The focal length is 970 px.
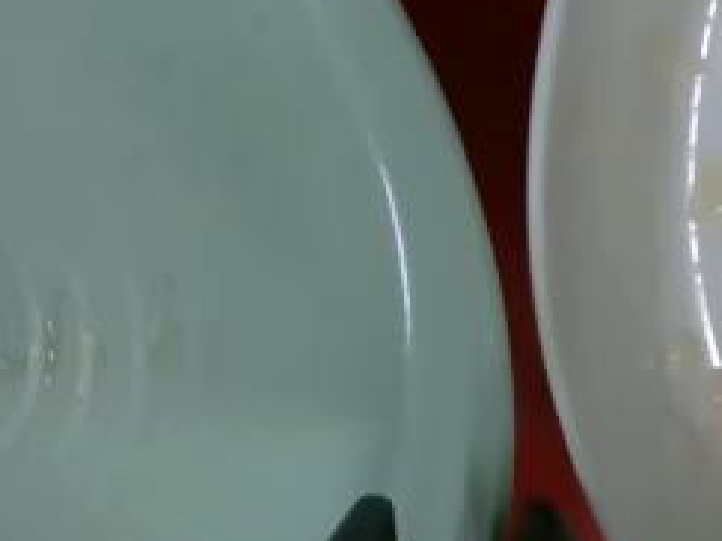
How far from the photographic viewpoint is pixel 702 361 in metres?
0.108

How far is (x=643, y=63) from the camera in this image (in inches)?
3.62

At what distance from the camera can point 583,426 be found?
104mm

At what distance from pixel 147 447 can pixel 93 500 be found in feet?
0.041

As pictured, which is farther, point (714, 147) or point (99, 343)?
point (99, 343)

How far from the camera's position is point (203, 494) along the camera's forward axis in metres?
0.123

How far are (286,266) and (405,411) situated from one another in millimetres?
21

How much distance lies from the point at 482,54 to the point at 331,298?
1.23 inches

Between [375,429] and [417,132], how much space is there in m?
0.035

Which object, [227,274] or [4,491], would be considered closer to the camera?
[227,274]

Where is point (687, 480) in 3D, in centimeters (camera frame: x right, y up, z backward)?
(3.8, -2.4, -11.1)

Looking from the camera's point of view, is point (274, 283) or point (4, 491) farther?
point (4, 491)

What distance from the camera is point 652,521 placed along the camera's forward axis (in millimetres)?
111

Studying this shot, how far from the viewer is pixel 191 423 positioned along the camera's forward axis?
0.119 metres

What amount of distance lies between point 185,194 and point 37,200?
1.8 cm

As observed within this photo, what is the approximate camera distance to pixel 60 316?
0.118 metres

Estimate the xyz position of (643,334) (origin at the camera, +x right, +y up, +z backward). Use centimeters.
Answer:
(3.1, -0.7, -10.5)

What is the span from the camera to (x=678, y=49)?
9.2 centimetres

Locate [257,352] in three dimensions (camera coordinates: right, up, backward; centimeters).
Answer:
(-1.1, -0.9, -11.2)

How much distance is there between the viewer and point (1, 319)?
0.395 feet
